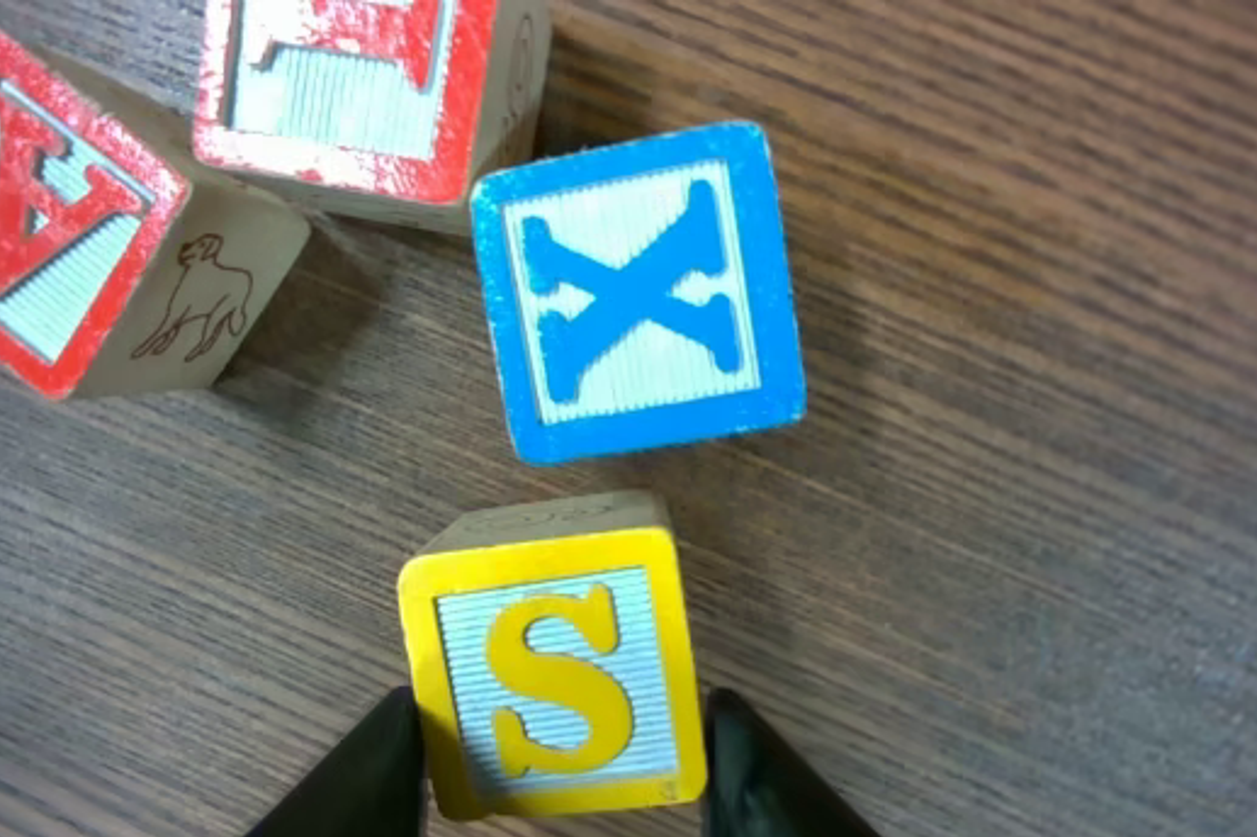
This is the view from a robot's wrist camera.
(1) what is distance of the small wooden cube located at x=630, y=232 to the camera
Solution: Around 0.078 m.
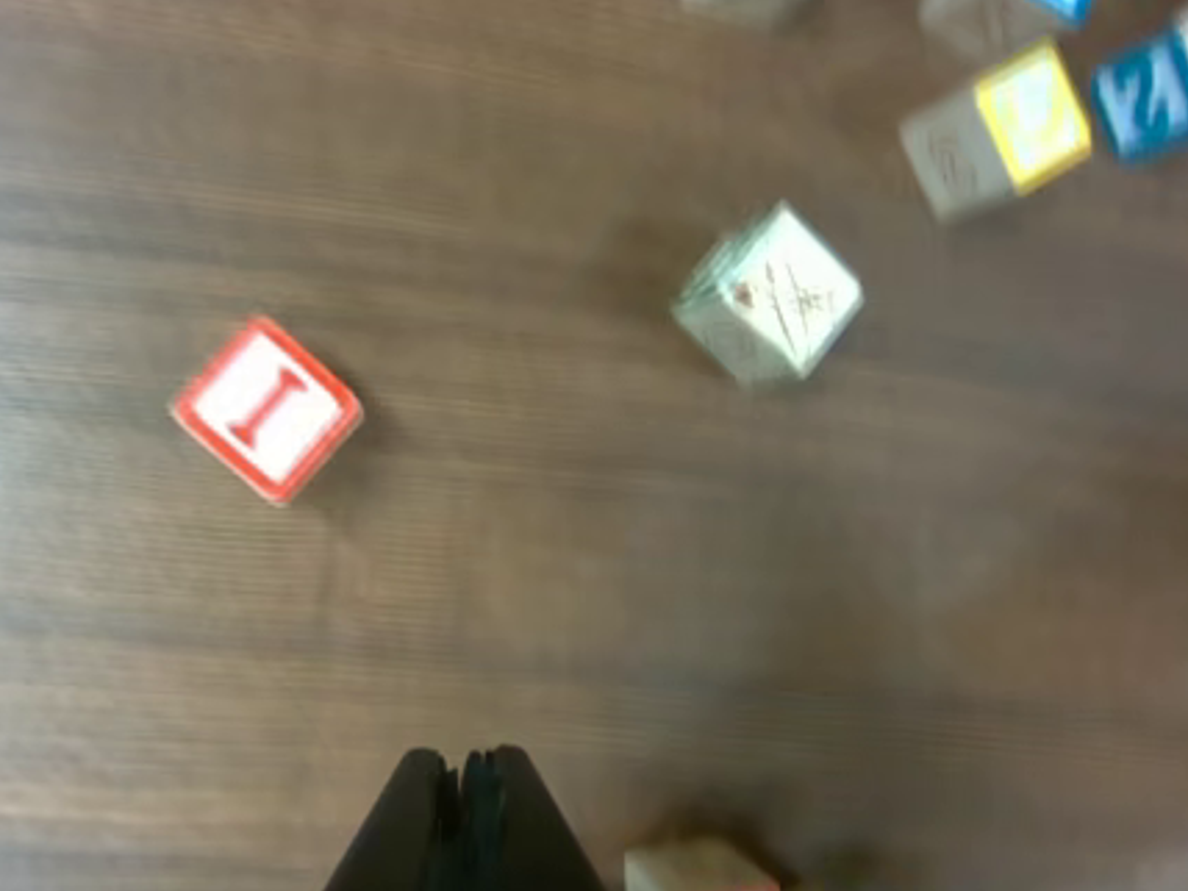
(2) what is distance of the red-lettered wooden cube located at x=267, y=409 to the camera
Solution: Around 0.201 m.
